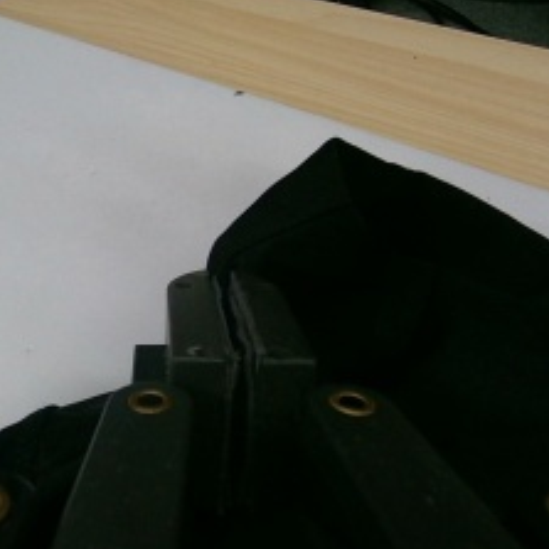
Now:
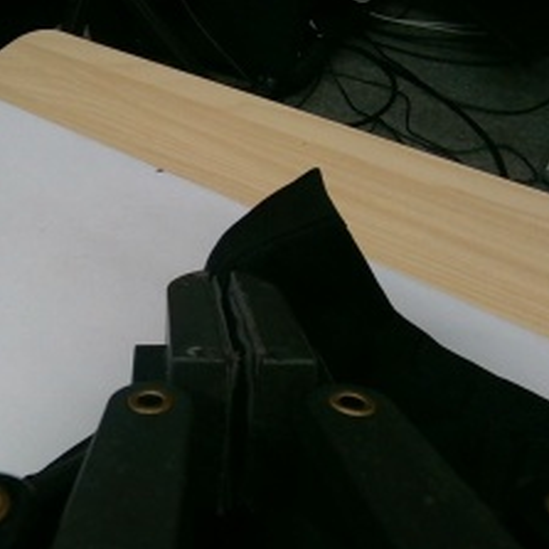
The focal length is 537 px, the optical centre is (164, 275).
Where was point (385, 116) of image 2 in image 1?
hidden
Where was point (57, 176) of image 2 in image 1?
[108, 107]
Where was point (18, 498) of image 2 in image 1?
on the gripper
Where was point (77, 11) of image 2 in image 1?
out of view
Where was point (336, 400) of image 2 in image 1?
on the gripper
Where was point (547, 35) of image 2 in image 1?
out of view
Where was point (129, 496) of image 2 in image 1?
on the gripper
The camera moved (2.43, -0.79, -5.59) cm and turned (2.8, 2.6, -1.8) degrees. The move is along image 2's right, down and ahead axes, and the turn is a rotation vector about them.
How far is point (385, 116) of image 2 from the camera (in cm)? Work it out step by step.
In image 1: hidden, so can't triangulate
Estimated depth ≈ 124.5 cm
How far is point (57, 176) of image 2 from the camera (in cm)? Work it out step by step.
In image 1: (108, 107)
Lens distortion: small
With the camera's turn undone = (108, 107) rotated by (-2.8, -2.6, 1.8) degrees = (89, 133)
Parallax in y = 133 - 176 = -43 px
Pixels from centre = 133 - 275 = -142 px
Depth = (focal length * move down - pixels from centre * move ahead) / parallax = (537 * (-0.79) - (-142) * (-5.59)) / (-43) = (-424.23 - 793.78) / (-43) = -1218.01 / (-43) = 28.3 cm
